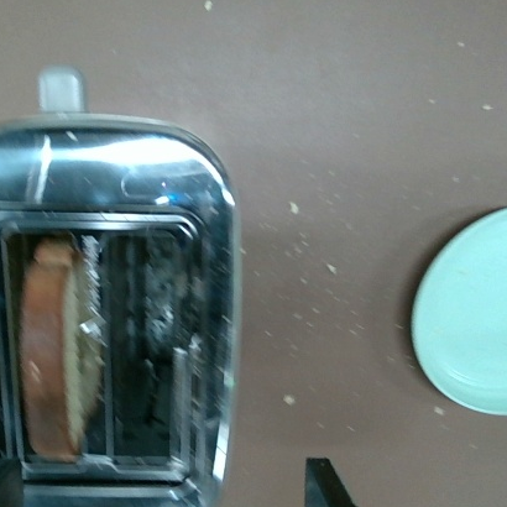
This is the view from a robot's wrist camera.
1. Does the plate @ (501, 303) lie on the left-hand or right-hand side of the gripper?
right
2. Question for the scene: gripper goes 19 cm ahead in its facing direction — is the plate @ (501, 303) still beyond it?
yep
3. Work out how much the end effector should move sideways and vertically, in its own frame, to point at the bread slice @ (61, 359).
left 1.9 in, then up 1.0 in
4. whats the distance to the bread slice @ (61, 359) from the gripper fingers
approximately 3.0 in
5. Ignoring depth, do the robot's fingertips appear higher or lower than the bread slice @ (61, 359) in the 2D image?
lower
